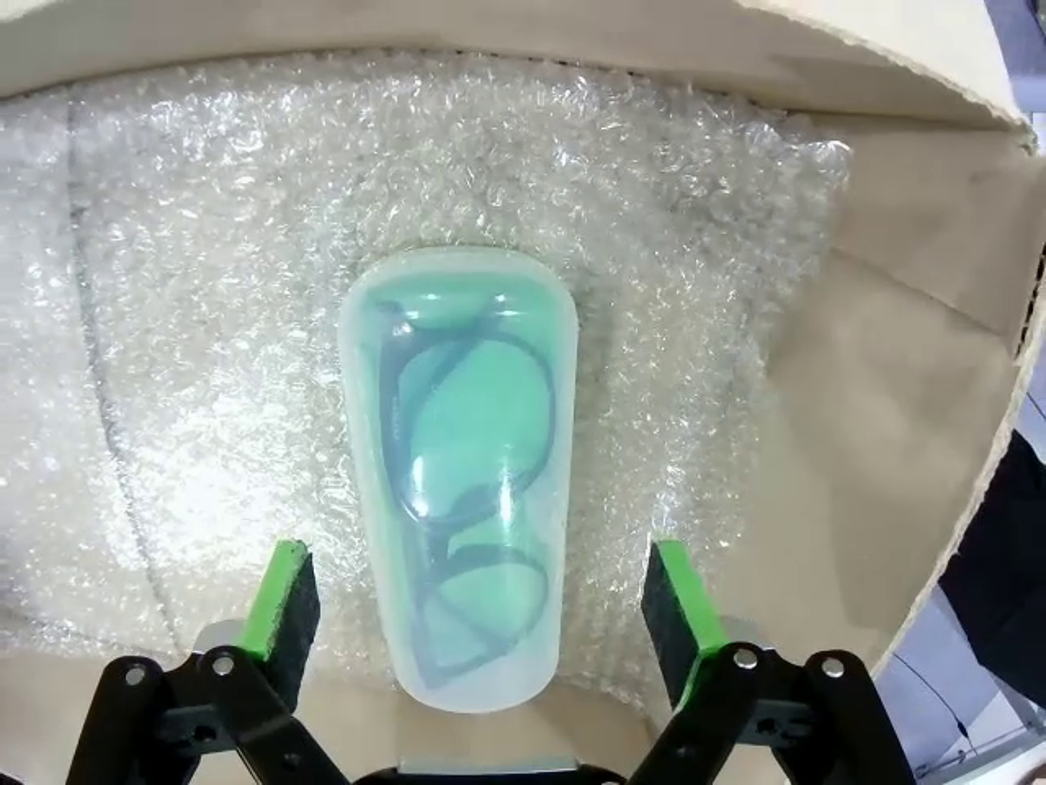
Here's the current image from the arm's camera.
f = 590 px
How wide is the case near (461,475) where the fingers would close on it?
About 6.2 cm.
